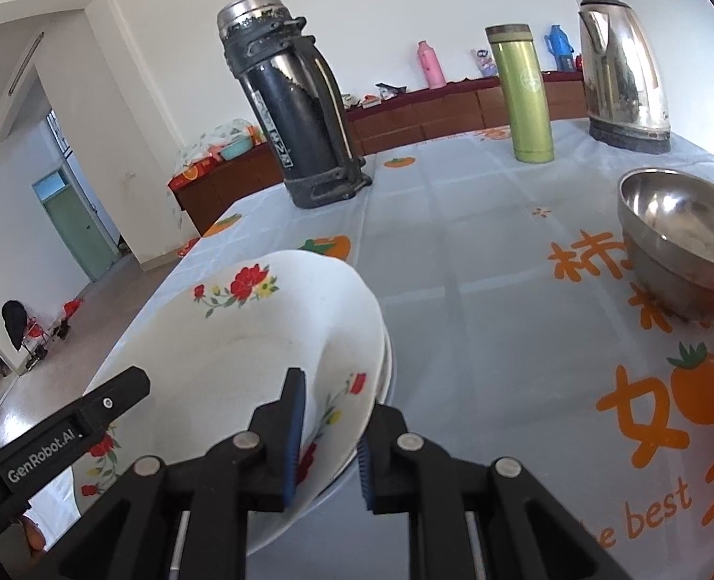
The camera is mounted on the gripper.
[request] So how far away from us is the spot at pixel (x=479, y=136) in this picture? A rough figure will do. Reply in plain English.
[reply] The estimated depth of the spot at pixel (x=479, y=136) from the camera is 50 centimeters.
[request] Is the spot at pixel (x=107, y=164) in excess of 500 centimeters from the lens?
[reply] No
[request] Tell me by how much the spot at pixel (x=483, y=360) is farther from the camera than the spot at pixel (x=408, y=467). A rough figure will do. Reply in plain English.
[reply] The spot at pixel (x=483, y=360) sits deeper in the scene than the spot at pixel (x=408, y=467), by 10 centimeters.
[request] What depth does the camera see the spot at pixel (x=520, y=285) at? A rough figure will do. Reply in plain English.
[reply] Looking through the camera, the spot at pixel (x=520, y=285) is about 20 centimeters away.
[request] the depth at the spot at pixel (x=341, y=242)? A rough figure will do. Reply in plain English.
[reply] Relative to the camera, the spot at pixel (x=341, y=242) sits at a depth of 33 centimeters.
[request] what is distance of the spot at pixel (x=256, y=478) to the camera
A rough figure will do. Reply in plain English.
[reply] From the viewpoint of this photo, the spot at pixel (x=256, y=478) is 6 centimeters away.
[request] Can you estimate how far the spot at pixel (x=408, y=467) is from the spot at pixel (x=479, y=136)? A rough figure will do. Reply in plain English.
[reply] The estimated distance from the spot at pixel (x=408, y=467) to the spot at pixel (x=479, y=136) is 57 centimeters.
